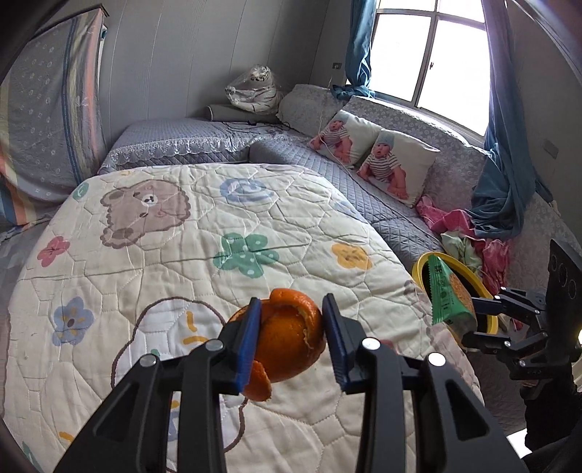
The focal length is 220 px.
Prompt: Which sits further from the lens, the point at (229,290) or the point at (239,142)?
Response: the point at (239,142)

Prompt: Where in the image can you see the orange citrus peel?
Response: (289,340)

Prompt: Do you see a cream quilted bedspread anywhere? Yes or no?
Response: yes

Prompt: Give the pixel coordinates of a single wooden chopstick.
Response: no single wooden chopstick in view

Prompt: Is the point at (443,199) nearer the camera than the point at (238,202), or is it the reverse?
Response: the point at (238,202)

